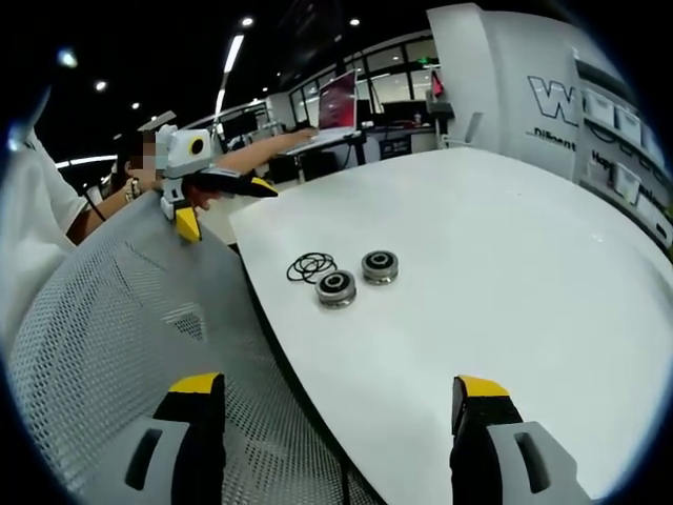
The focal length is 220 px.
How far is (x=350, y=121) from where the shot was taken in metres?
0.610

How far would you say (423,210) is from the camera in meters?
0.362

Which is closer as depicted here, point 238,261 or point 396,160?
point 238,261

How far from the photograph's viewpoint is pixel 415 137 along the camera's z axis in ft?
6.112

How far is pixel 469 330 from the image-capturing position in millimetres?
173

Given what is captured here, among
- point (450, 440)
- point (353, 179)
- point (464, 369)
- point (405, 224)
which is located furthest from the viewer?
point (353, 179)

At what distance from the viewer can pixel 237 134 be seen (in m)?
2.553

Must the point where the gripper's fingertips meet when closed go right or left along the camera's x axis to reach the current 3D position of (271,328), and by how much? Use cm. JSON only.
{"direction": "left", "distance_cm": 7.5}

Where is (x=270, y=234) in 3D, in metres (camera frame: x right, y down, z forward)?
(-0.123, -0.061, 0.382)

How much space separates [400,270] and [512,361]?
0.160 m

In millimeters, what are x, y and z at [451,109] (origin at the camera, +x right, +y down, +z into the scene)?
(1136, -1603, 1619)

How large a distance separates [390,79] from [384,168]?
3231 millimetres

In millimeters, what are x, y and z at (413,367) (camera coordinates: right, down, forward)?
(60, 80, 160)

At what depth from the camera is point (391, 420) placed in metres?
0.130

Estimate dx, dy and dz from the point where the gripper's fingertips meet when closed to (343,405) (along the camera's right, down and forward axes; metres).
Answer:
(-0.001, 0.042, 0.020)

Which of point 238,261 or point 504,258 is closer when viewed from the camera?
point 504,258

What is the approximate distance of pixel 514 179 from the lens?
0.471m

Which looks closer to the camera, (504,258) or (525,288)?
(525,288)

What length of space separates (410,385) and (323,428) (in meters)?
0.079

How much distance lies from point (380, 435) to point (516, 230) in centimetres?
35.0

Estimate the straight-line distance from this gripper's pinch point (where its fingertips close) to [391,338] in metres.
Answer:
0.074

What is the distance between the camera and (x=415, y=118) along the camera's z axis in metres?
2.059

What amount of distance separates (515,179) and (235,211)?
81.2 cm

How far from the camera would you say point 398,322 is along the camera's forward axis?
0.651ft

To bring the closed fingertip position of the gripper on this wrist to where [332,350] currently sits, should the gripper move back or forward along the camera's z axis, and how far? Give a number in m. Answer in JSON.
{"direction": "forward", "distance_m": 0.061}

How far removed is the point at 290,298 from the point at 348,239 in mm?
128

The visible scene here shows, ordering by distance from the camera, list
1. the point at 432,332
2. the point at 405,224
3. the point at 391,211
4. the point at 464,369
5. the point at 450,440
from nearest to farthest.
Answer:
the point at 450,440
the point at 464,369
the point at 432,332
the point at 405,224
the point at 391,211
